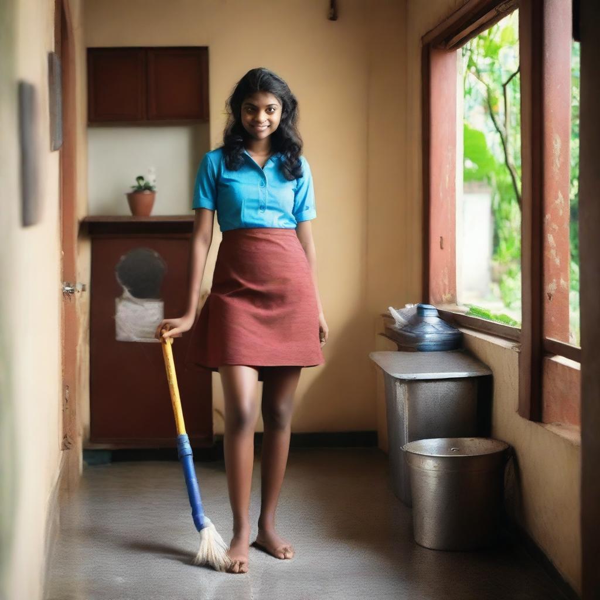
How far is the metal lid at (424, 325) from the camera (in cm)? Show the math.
Opposite edges: (394, 331), (460, 332)
True span ≈ 30.2 cm
Span in the image = √((460 - 394)² + (332 - 331)²) = 66 px
Focal length ≈ 820 px
Distance from the camera = focal length · true span / span in the image = 820 · 30.2 / 66 = 375.2 cm
